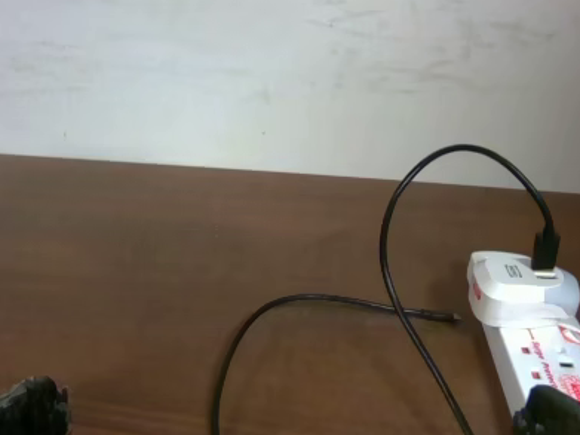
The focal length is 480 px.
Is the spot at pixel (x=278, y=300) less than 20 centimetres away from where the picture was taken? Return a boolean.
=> false
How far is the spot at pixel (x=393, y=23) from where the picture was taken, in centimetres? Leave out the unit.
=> 53.6
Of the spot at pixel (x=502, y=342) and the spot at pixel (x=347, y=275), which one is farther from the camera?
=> spot at pixel (x=347, y=275)
